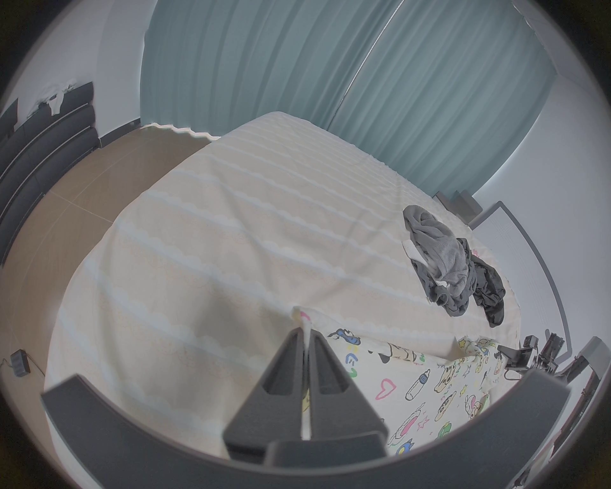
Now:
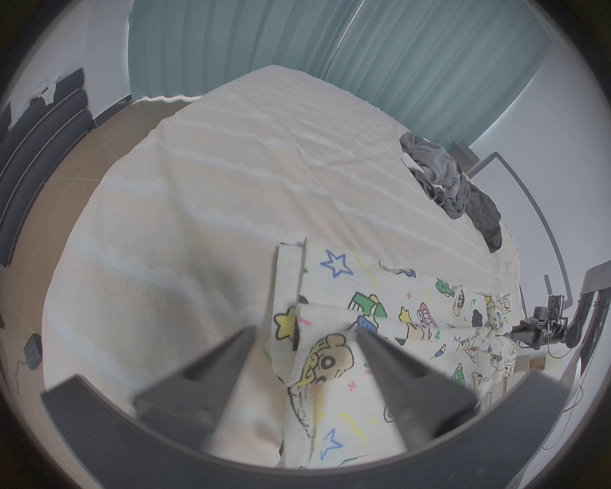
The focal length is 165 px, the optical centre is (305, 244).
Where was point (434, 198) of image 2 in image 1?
[437, 299]
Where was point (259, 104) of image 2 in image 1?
[236, 189]
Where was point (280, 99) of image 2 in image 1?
[266, 176]
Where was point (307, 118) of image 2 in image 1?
[293, 211]
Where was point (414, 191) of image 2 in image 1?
[412, 302]
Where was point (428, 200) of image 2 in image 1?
[427, 305]
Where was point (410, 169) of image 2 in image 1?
[413, 261]
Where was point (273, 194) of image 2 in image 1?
[222, 381]
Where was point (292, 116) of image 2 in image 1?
[274, 210]
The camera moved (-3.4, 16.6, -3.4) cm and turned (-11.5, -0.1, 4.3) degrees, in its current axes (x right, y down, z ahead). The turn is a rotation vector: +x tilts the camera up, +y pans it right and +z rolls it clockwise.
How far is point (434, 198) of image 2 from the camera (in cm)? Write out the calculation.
Match in image 1: (437, 299)
Lens distortion: too large to triangulate
Estimated depth ~ 36.2 cm
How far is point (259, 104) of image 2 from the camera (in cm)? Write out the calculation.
Match in image 1: (236, 189)
Lens distortion: too large to triangulate
Estimated depth ~ 29.1 cm
